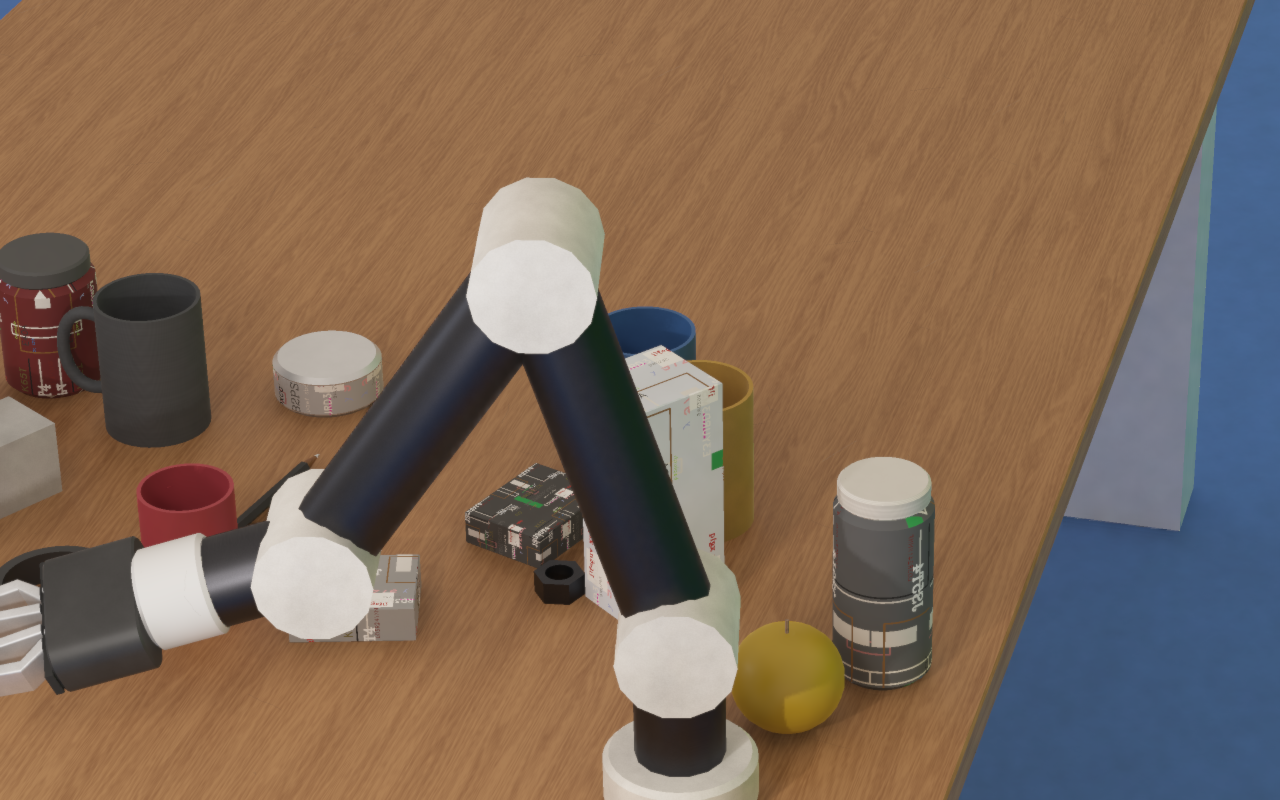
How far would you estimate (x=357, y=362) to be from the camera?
288.4 cm

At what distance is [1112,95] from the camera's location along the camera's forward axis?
132.51 inches

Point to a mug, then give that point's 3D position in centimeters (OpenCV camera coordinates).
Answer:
(146, 359), at (-37.2, -3.1, 280.8)

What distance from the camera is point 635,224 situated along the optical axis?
3159mm

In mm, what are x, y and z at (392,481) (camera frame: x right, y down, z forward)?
(-154, 51, 2311)

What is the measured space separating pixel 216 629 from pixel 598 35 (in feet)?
4.114

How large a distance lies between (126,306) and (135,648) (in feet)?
1.844

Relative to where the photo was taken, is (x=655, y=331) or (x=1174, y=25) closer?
(x=655, y=331)

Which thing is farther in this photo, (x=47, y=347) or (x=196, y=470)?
(x=47, y=347)

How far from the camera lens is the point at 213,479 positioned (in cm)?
262.9

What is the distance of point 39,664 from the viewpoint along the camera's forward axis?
7.815 feet

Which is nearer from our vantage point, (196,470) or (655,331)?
(196,470)

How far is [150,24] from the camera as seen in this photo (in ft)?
11.649

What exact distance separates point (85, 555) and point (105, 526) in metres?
0.344

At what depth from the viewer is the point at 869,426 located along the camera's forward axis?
2.851m

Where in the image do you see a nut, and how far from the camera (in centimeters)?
(559, 582), 263.3 centimeters

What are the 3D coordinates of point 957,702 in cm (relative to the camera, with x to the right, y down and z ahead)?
(21.5, 20.5, 252.2)

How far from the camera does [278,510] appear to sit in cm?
237.6

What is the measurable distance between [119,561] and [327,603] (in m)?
0.145
